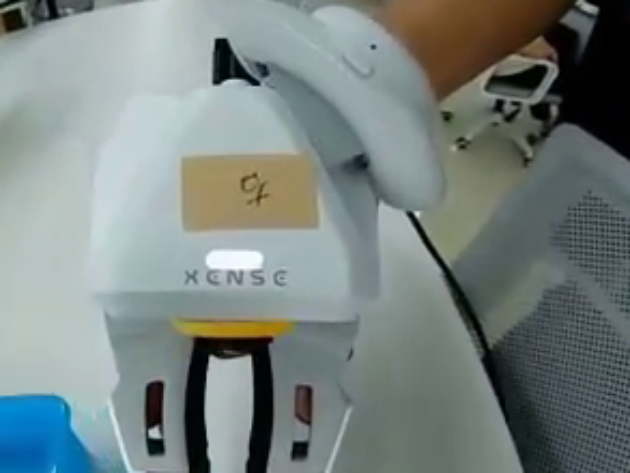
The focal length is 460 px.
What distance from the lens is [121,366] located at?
139 mm

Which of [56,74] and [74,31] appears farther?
[74,31]

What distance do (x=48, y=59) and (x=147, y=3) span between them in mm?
628

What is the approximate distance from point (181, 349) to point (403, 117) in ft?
0.331

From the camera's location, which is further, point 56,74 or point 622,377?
point 56,74

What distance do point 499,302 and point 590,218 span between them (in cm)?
10.3

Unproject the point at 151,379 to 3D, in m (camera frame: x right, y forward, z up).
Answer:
(-0.054, 0.139, -0.047)

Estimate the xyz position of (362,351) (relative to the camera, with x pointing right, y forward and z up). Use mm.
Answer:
(33, 296, -75)

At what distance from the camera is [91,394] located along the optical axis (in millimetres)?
250

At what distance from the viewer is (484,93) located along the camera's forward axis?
6.519ft

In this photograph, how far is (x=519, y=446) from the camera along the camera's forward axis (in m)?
0.295

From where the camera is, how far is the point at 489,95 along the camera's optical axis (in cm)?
199.3

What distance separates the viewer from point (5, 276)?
0.326 metres

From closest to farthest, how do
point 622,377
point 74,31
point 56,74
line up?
point 622,377, point 56,74, point 74,31

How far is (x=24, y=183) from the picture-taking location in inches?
17.29

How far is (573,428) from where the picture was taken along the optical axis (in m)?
0.256

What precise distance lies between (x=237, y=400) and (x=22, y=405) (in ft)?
0.419

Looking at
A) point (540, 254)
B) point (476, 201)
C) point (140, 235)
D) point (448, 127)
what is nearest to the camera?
point (140, 235)

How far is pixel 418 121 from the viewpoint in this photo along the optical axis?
9.1cm

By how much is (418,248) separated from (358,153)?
11.81 inches

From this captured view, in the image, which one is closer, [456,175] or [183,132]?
[183,132]

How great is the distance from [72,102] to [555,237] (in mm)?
667

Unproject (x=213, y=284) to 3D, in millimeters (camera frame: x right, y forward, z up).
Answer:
(-18, 80, -9)
